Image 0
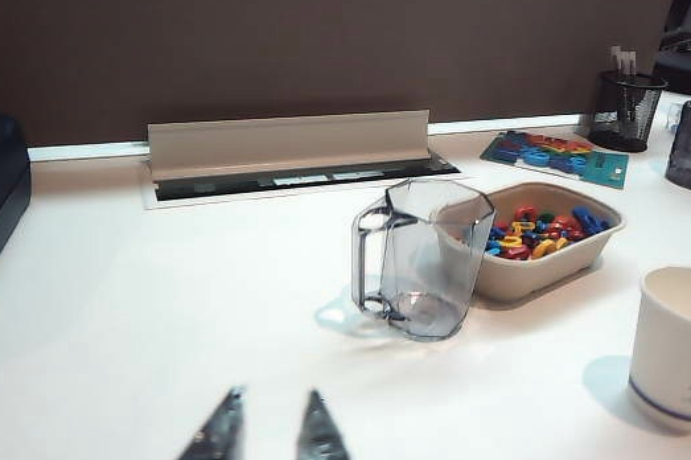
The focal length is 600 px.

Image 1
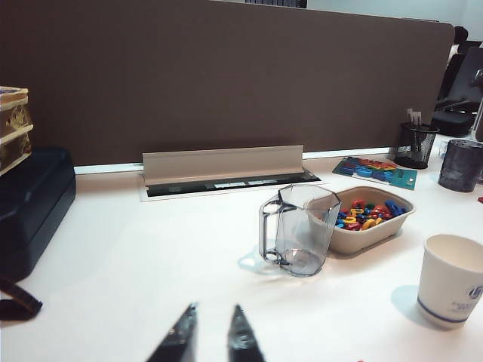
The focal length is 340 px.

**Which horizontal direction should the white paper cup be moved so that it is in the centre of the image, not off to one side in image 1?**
Left.

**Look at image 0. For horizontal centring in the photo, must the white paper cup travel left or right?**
Left.

